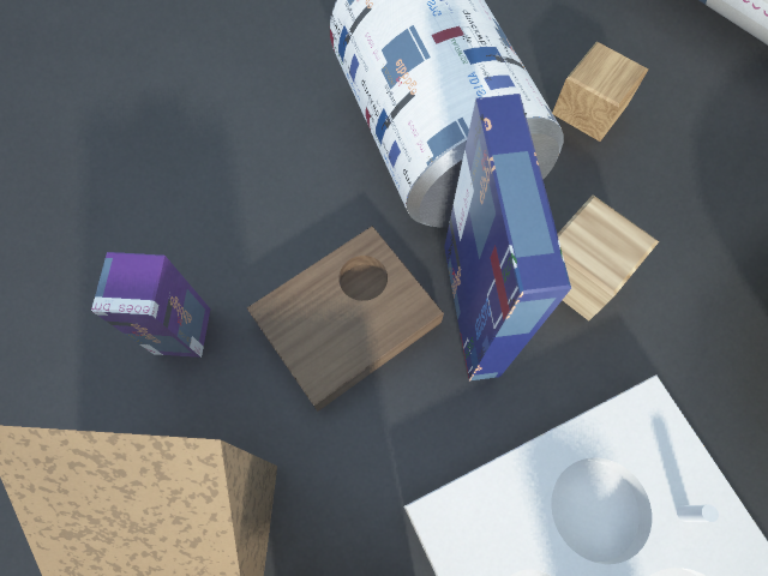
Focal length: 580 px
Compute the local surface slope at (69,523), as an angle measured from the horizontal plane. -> roughly 52 degrees
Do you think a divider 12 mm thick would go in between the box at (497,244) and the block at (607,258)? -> yep
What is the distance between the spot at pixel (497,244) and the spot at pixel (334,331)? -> roughly 101 mm
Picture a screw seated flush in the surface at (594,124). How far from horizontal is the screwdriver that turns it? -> roughly 0 degrees
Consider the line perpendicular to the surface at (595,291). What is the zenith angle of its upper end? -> roughly 89 degrees
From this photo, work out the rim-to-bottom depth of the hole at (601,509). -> roughly 12 mm
